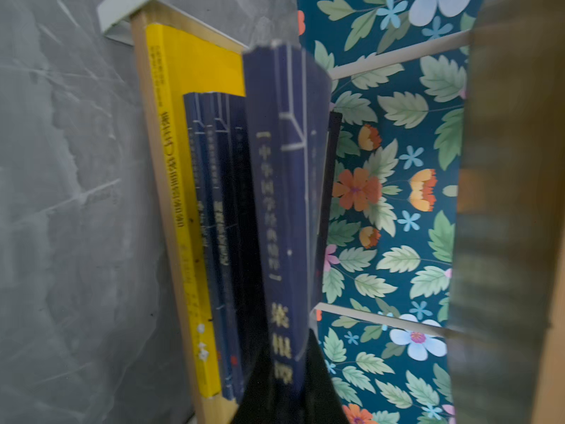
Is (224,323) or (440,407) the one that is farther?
(440,407)

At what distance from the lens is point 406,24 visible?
0.308 meters

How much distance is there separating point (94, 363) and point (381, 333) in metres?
0.450

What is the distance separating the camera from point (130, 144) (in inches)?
5.86

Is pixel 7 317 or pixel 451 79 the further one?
pixel 451 79

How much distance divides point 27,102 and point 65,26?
4.2 cm

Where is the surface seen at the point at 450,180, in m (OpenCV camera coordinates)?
(0.240, -0.042, 0.340)

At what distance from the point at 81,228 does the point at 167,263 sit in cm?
6.0

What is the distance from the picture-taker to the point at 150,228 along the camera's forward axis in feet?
0.540

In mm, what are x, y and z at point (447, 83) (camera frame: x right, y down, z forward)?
(219, -159, 311)

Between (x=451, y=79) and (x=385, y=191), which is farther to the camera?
(x=385, y=191)

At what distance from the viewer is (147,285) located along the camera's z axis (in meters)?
0.166

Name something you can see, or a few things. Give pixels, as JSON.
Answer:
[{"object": "thin navy book", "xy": [281, 219]}]

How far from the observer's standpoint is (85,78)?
4.99 inches

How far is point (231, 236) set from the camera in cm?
13.7

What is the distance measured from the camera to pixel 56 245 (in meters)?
0.122

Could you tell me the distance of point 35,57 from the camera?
0.359ft

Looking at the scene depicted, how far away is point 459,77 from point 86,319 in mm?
440
